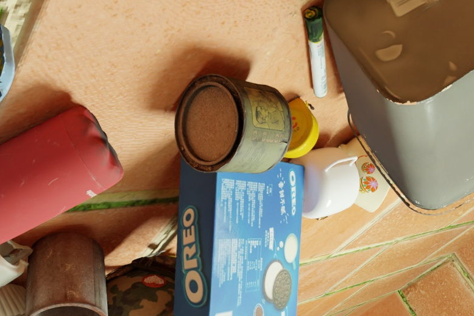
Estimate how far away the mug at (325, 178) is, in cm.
77.2
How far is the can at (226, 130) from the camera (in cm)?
53.8
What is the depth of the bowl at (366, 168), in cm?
81.9
